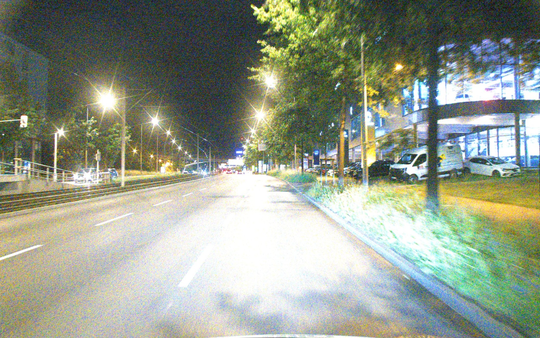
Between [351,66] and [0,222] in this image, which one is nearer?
[0,222]

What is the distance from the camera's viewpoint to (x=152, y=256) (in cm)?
768

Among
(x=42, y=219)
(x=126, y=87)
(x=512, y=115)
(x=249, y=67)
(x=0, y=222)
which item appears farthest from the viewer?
(x=512, y=115)

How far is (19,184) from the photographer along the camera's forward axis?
27449 millimetres

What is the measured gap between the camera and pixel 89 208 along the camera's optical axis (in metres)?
15.6

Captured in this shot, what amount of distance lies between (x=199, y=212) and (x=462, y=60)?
906 cm

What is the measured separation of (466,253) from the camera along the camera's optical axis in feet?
22.2

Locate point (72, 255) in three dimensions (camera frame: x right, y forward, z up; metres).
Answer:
(-3.40, 7.64, -1.44)

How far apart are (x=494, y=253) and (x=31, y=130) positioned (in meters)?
53.9

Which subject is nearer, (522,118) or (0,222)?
(0,222)

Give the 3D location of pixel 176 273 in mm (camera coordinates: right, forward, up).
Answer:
(-1397, 6477, -1452)

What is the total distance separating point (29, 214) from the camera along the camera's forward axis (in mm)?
13650

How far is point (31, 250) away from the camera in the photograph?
8.04m

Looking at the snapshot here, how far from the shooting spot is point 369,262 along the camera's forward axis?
7.40 metres

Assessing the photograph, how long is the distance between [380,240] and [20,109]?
4974cm

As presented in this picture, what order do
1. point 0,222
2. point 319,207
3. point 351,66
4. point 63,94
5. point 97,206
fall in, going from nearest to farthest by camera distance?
1. point 0,222
2. point 97,206
3. point 319,207
4. point 351,66
5. point 63,94

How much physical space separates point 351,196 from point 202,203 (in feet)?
20.6

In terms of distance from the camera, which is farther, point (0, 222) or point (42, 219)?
point (42, 219)

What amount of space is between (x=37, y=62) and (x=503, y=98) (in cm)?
7310

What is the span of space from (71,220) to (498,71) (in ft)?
38.3

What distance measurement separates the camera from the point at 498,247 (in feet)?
22.5

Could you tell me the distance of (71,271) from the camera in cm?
646

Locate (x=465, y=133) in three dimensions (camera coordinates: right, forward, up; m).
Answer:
(21.73, 51.70, 3.49)
